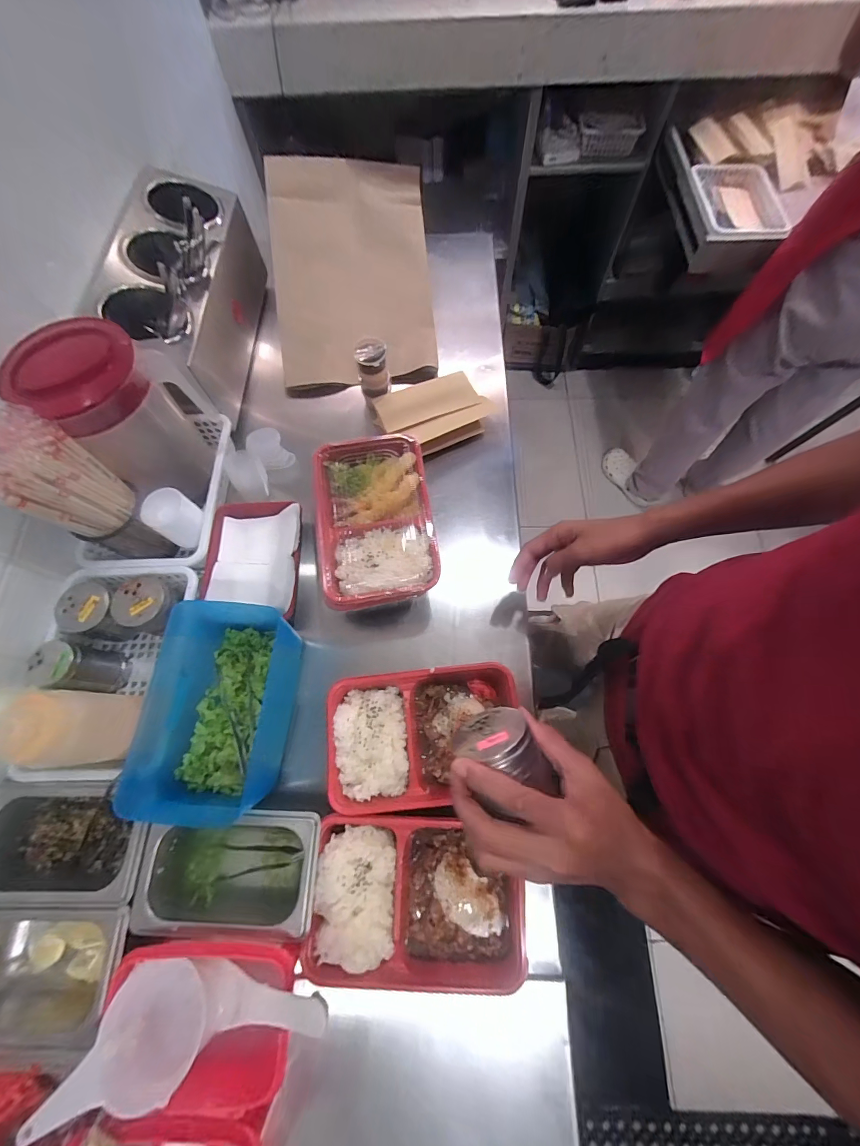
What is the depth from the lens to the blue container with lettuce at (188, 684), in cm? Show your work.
Edges: (253, 605), (183, 827)
Real size across the view ~ 26.8 cm
Size in pixels = sqrt((253 - 183)**2 + (827 - 605)**2) = 233 px
Focal length ~ 400 px
Distance = focal length * real size / size in pixels = 400 * 26.8 / 233 = 46.0 cm
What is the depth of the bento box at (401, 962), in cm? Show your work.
Edges: (299, 951), (526, 951)
Real size across the view ~ 23.8 cm
Size in pixels = 526 - 299 = 227 px
Distance = focal length * real size / size in pixels = 400 * 23.8 / 227 = 41.9 cm
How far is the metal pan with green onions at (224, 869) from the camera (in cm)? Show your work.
Edges: (138, 877), (315, 875)
Real size across the view ~ 18.5 cm
Size in pixels = sqrt((315 - 138)**2 + (877 - 875)**2) = 177 px
Distance = focal length * real size / size in pixels = 400 * 18.5 / 177 = 41.8 cm
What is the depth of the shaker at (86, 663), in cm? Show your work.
Edges: (27, 663), (131, 671)
Real size across the view ~ 12.6 cm
Size in pixels = sqrt((131 - 27)**2 + (671 - 663)**2) = 104 px
Distance = focal length * real size / size in pixels = 400 * 12.6 / 104 = 48.5 cm
